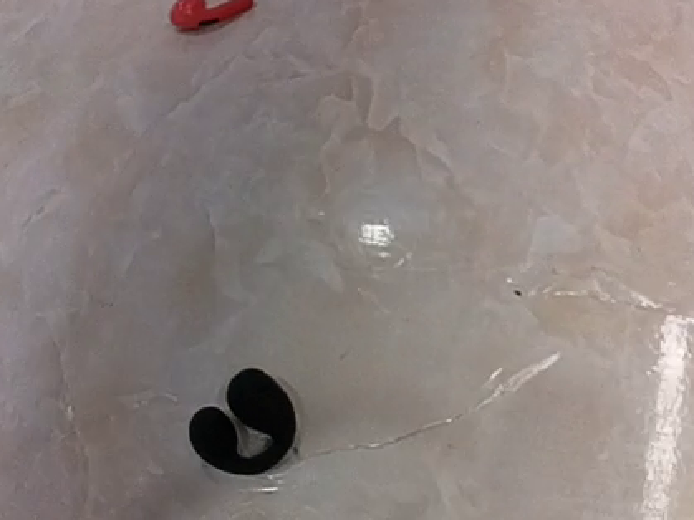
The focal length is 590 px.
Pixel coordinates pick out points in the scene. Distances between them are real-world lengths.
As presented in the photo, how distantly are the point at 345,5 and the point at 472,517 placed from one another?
18.4 centimetres

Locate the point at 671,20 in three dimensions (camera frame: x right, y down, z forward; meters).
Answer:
(0.128, -0.100, 0.198)

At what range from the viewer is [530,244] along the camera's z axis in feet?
0.517

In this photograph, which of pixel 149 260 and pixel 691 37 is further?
pixel 691 37

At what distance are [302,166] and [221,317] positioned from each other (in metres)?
0.053

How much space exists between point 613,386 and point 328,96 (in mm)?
126

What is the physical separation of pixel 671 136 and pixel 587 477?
0.116m

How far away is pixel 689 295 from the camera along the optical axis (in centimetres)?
14.5

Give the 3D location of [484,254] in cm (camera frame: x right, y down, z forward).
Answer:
(3.8, -0.2, 15.8)

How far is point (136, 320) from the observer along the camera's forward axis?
0.160m

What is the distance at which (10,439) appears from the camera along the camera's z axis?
148mm

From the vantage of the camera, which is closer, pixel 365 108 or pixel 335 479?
pixel 335 479

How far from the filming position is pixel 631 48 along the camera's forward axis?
191 mm

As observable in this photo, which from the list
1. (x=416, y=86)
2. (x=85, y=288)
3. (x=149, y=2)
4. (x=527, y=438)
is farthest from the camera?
(x=149, y=2)

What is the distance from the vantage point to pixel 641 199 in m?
0.161

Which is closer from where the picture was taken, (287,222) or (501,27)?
(287,222)

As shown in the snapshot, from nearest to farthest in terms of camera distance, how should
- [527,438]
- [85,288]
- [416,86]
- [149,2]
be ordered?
[527,438] < [85,288] < [416,86] < [149,2]

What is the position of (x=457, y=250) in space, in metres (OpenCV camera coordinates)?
(0.030, -0.003, 0.159)

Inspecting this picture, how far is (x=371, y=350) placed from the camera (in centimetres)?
14.9

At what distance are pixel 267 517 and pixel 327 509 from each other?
1.5cm

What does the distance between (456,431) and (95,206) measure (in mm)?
133

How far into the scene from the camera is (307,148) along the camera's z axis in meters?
0.181

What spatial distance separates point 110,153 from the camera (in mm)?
192
